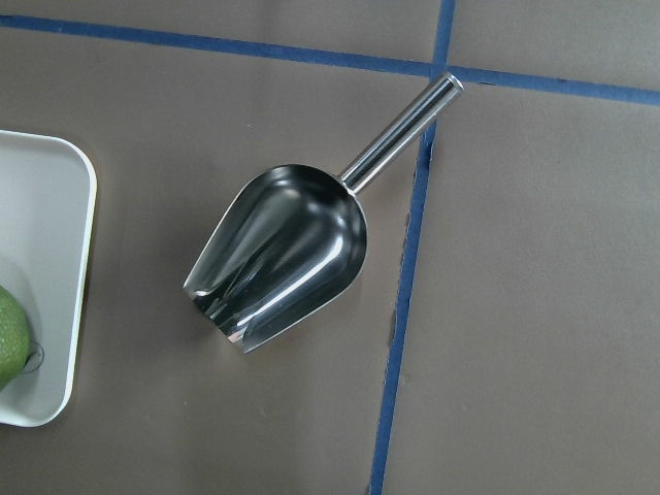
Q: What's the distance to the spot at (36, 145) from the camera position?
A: 14.4 in
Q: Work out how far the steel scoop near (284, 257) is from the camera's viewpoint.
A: 13.1 in
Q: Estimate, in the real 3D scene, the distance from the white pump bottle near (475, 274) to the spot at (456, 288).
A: This photo doesn't show any white pump bottle.
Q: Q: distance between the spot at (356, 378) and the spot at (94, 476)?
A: 8.8 in
